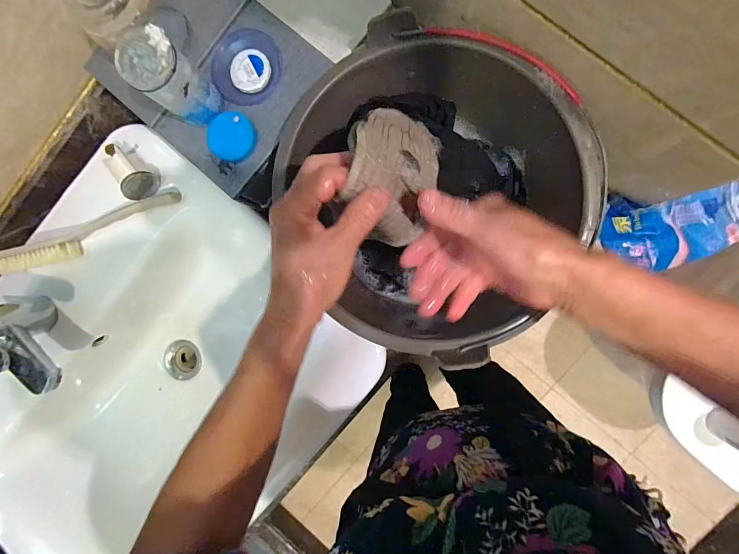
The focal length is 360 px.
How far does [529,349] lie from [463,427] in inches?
33.64

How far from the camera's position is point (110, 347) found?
522 millimetres

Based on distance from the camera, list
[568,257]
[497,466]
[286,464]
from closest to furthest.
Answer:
[568,257]
[497,466]
[286,464]

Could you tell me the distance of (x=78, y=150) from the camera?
46.9cm

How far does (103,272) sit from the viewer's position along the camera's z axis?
17.69 inches

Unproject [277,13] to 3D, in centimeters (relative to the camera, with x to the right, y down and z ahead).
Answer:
(-9.3, -26.7, 36.6)

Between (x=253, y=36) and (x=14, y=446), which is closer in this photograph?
(x=253, y=36)

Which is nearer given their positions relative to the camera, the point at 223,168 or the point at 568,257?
the point at 568,257

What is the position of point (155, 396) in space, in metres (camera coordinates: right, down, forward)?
(-0.337, 0.188, 0.568)

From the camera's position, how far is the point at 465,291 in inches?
11.50

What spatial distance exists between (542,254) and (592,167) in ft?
0.459

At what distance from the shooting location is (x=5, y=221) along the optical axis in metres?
0.471

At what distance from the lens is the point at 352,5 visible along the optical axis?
350 millimetres

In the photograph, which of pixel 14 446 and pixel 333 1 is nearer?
pixel 333 1

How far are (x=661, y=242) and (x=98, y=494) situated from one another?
2.700 ft

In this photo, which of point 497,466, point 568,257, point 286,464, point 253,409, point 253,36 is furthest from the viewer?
point 286,464

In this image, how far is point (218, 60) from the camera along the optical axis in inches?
14.37

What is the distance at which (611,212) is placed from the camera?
412 millimetres

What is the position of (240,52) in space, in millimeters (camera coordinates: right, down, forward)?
(-129, -225, 362)

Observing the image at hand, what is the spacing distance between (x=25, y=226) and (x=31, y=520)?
15.61 inches

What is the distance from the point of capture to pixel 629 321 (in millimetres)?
208

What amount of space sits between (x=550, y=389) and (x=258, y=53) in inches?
46.53

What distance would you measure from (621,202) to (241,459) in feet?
1.458
